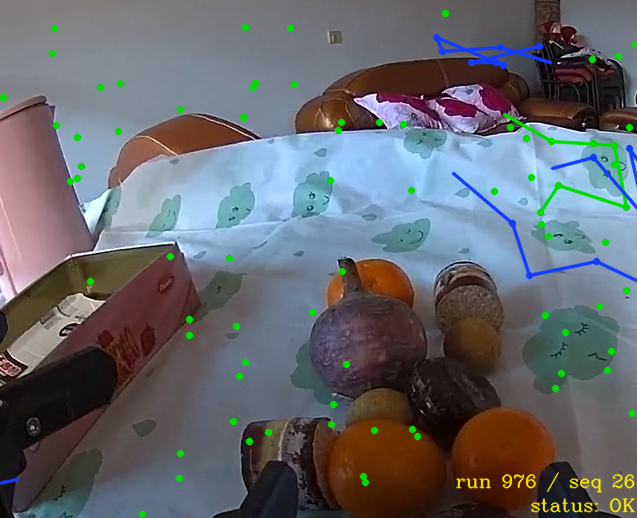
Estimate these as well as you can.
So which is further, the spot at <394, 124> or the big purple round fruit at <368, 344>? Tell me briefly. That's the spot at <394, 124>.
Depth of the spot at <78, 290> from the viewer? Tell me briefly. I'd estimate 0.389 meters.
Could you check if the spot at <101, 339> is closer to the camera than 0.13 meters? nope
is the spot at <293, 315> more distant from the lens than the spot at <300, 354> yep
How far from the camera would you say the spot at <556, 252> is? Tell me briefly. Approximately 0.291 meters.
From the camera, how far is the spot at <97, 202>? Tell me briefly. That's 0.629 meters.
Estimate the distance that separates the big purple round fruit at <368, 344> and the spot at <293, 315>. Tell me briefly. Around 0.108 meters, point to point.
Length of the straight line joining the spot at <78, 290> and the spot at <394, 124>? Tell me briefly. I get 2.302 meters.
